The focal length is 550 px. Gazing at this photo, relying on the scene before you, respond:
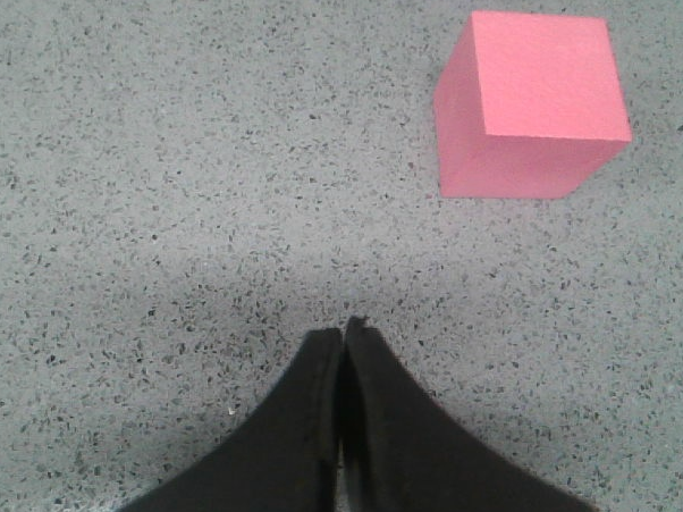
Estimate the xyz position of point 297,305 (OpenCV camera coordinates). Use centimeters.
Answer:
(-1.9, 2.1, 23.9)

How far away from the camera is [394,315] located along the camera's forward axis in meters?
0.242

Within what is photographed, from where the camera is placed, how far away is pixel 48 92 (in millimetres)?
257

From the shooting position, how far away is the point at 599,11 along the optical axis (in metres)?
0.310

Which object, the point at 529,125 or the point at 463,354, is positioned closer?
the point at 529,125

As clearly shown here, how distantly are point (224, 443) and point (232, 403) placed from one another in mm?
155

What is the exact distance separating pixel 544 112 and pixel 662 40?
15.2cm

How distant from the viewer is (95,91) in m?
0.260

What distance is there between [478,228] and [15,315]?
0.201 meters

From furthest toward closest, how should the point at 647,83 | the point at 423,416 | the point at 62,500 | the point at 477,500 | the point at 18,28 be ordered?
the point at 647,83
the point at 18,28
the point at 62,500
the point at 423,416
the point at 477,500

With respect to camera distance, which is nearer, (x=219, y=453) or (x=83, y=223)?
(x=219, y=453)

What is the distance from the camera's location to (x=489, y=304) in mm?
249

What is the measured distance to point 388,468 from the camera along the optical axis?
7.0 centimetres

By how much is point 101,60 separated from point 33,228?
3.46 inches

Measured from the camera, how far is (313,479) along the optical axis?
0.217 ft

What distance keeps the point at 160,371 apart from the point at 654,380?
210 millimetres

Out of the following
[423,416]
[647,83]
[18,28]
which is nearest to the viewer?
[423,416]

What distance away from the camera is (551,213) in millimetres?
267

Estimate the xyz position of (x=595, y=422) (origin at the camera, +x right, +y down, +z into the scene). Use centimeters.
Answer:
(10.6, 7.0, 23.8)

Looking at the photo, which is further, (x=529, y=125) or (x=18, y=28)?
(x=18, y=28)

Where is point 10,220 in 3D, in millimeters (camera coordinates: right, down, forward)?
(-140, -15, 237)

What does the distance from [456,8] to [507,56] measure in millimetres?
94

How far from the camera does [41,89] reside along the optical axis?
25.7 cm
